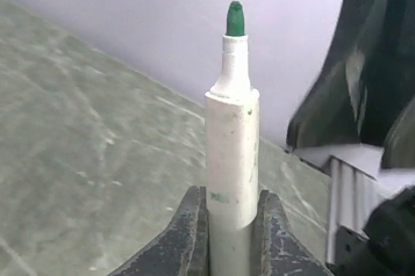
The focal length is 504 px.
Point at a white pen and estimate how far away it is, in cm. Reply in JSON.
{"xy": [231, 151], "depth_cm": 10.9}
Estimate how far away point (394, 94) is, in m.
0.270
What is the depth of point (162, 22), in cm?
82.1
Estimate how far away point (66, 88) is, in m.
0.677
